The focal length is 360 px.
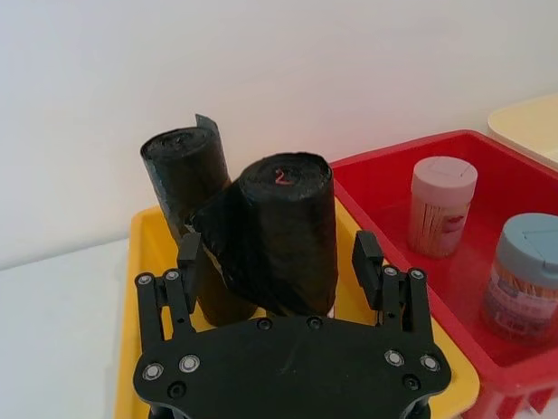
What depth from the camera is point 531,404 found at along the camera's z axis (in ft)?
0.764

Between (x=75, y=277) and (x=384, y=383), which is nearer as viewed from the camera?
(x=384, y=383)

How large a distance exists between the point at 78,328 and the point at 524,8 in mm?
595

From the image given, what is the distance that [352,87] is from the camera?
15.97 inches

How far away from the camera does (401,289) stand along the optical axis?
15.1cm

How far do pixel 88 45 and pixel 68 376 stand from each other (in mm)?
284

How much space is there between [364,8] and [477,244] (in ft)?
0.888

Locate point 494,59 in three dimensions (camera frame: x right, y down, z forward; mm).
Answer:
(267, -187, 441)

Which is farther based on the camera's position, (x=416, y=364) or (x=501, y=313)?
(x=501, y=313)

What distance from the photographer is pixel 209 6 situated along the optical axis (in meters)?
0.321

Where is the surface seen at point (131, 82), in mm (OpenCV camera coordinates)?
(-142, -122, 340)

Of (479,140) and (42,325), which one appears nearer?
(42,325)

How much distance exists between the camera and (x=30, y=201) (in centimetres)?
38.6

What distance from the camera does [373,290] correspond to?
0.499ft

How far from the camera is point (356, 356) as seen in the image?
0.353ft

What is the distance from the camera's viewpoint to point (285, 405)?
0.095m

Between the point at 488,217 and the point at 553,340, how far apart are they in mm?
166

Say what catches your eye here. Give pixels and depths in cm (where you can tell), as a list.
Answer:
- taller crinkled black roll (178,168): 21.5 cm
- garbage bag (280,223)
